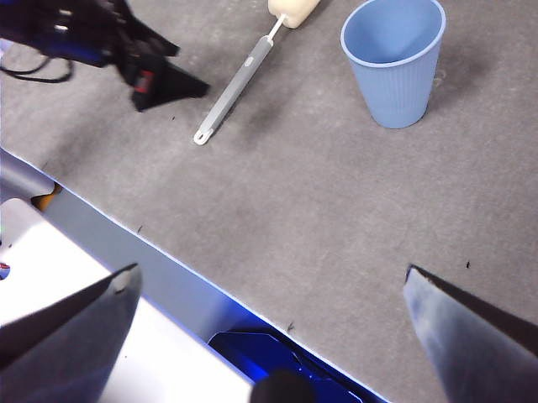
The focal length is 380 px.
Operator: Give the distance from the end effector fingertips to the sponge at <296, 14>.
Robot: 42.8 cm.
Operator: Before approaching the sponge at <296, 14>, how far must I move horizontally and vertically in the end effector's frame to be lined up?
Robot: Right 2.7 cm, up 11.7 cm.
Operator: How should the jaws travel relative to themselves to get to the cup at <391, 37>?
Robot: Right 10.5 cm, up 8.6 cm, forward 26.0 cm.
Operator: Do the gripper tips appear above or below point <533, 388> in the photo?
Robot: Above.
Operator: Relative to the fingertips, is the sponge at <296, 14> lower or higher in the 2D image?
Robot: Higher.
